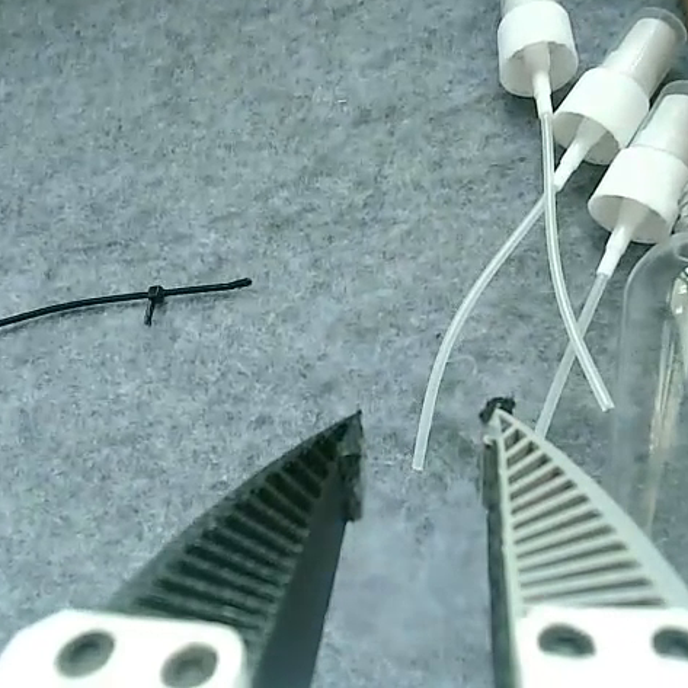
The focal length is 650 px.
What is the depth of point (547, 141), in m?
0.203
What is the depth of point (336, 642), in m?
0.181
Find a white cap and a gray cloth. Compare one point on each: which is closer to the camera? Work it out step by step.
White cap: pixel (611, 95), depth ~ 18.3 cm
Gray cloth: pixel (325, 146), depth ~ 22.5 cm
Comparison: 18.3 < 22.5
Closer: white cap
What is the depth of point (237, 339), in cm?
21.3
